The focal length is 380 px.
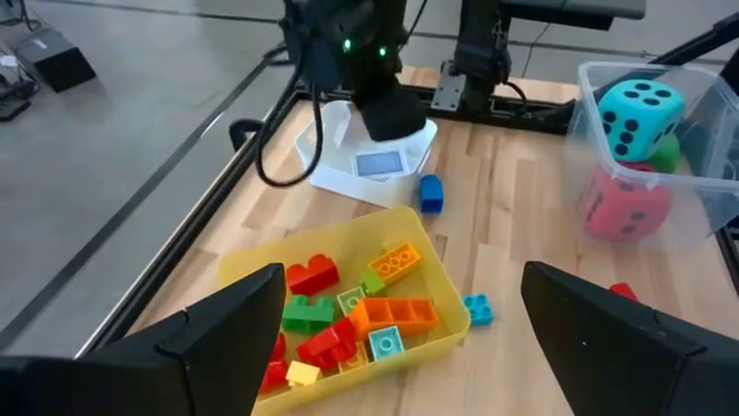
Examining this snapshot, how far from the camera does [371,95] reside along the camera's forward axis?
408 millimetres

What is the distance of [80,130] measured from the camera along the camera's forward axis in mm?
2324

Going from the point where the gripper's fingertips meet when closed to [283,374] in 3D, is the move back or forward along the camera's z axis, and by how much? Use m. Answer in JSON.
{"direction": "forward", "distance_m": 0.292}

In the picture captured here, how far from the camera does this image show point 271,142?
0.705 m

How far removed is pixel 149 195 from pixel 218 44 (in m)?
1.675

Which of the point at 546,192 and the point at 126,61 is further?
the point at 126,61

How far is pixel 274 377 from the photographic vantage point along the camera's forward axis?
0.398m

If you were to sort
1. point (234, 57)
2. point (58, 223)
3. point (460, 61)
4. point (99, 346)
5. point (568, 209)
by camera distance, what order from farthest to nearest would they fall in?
point (234, 57)
point (58, 223)
point (460, 61)
point (568, 209)
point (99, 346)

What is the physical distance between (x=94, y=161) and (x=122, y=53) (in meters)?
1.354

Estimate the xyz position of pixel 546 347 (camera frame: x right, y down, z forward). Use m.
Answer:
(0.045, 0.035, 0.095)

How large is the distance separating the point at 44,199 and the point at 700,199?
8.515ft

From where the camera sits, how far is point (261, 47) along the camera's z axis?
2.921 m

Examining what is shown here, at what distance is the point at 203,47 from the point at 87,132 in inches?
44.62

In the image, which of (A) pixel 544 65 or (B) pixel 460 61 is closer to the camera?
(B) pixel 460 61

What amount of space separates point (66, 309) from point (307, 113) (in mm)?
1483

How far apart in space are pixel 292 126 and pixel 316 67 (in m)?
0.419

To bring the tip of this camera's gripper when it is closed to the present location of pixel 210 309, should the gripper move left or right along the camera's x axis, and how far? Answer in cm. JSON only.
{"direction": "left", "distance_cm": 4.2}

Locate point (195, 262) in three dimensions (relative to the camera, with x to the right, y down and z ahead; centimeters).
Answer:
(-25.4, 7.4, 53.4)

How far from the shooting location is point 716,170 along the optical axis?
0.507 m

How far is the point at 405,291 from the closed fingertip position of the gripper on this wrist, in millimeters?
388

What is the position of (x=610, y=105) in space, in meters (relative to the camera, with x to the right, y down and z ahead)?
(0.313, -0.139, 0.488)

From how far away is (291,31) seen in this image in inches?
12.45

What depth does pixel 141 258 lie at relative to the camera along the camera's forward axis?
65.14 inches

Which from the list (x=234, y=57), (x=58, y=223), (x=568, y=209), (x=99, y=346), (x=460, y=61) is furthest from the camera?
(x=234, y=57)

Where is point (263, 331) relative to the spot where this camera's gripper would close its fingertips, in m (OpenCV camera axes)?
(-0.036, 0.010, -0.020)

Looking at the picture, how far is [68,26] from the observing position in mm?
3357

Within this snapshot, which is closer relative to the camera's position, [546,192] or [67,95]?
[546,192]
